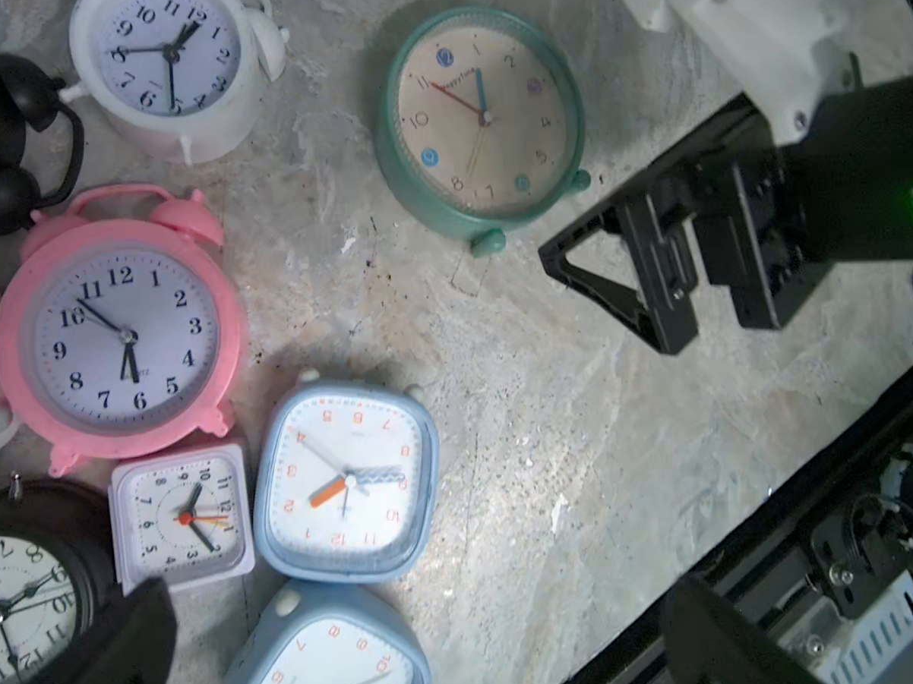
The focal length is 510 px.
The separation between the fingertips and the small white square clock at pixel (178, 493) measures 20.3 centimeters.
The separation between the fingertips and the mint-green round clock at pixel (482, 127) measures 25.9 centimeters.
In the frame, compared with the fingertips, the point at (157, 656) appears lower.
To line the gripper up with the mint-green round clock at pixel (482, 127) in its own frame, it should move 3.8 centimeters to the right and 3.8 centimeters up.
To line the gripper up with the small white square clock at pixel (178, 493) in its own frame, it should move 12.0 centimeters to the left and 10.7 centimeters down.
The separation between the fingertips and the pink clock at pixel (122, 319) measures 21.7 centimeters.
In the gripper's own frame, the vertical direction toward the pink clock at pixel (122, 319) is down.
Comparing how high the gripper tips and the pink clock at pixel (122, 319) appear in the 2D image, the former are lower.
